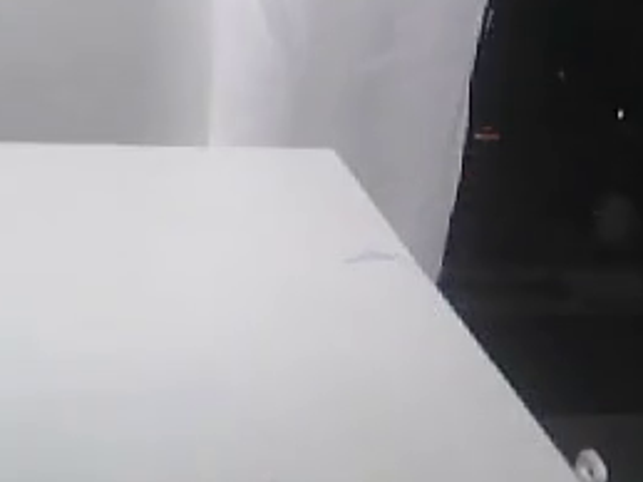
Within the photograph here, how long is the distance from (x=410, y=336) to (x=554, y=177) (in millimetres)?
2210

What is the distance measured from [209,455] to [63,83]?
422mm

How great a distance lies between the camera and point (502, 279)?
2.626m

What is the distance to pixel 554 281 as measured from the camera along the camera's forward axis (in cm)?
267.7

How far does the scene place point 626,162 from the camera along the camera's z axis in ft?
9.122

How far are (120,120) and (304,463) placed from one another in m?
0.434

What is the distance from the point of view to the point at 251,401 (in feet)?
1.704

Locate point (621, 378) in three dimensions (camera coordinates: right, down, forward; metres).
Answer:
(0.599, 0.276, 2.444)

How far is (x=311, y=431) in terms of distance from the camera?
506mm

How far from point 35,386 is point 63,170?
0.240 metres

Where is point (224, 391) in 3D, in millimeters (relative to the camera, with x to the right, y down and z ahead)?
(-42, 65, 525)

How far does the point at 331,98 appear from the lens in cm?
89.7

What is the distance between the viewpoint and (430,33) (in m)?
0.896

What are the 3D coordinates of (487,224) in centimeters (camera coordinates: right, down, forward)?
(36.5, -3.5, 269.0)

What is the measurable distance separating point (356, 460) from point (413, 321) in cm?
13.1

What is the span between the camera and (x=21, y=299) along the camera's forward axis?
0.573 meters

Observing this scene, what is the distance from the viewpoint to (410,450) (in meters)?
0.502

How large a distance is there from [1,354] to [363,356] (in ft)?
0.536
